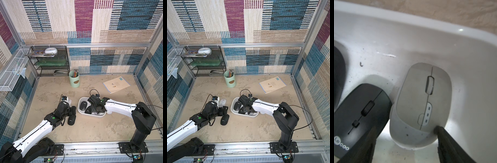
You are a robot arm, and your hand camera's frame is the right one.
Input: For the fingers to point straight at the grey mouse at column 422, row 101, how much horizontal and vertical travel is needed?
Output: right by 16 mm and up by 29 mm
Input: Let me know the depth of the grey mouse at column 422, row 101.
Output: 92 mm
